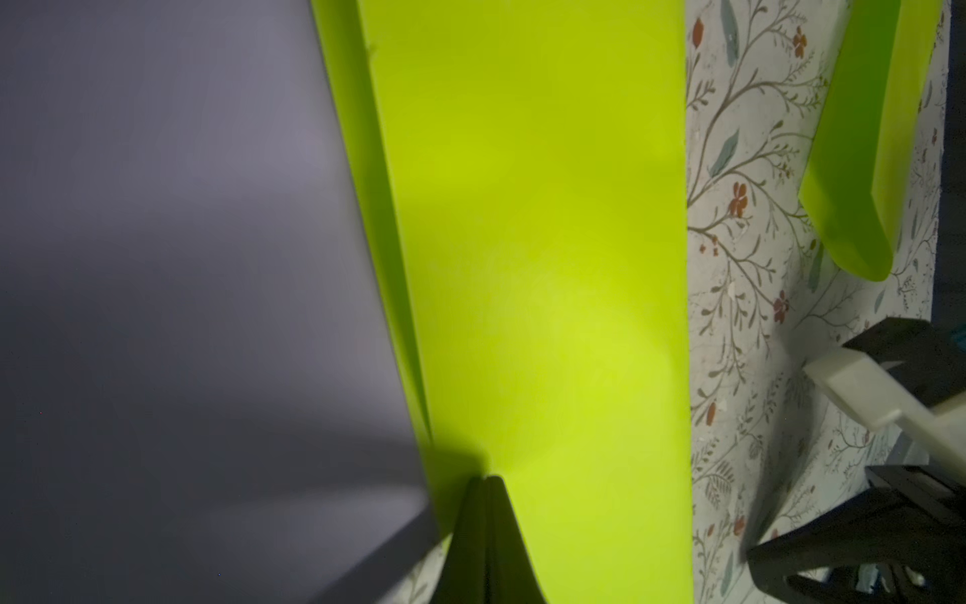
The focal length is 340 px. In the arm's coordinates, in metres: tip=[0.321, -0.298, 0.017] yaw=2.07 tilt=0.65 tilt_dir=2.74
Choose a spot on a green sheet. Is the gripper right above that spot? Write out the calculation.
Green sheet: at (511, 109)
Spot straight below the gripper: (479, 488)
Offset right in the picture ≈ 0.004 m
Offset up in the picture ≈ 0.095 m
Picture right, in the arm's axes = (cos(yaw), sin(yaw)) = (cos(2.07), sin(2.07)) = (-0.479, 0.878)
Picture up, in the arm's axes = (-sin(yaw), cos(yaw)) = (-0.878, -0.479)
Move = offset right × picture right + offset up × picture up = 0.004 × (-0.479, 0.878) + 0.095 × (-0.878, -0.479) = (-0.085, -0.042) m
Goal = tip + move = (0.321, -0.298) + (-0.085, -0.042) = (0.236, -0.340) m
Distance to move = √((-0.085)² + (-0.042)²) = 0.095 m
Lined up (within 0.02 m)? 0.095 ≥ 0.02, so no
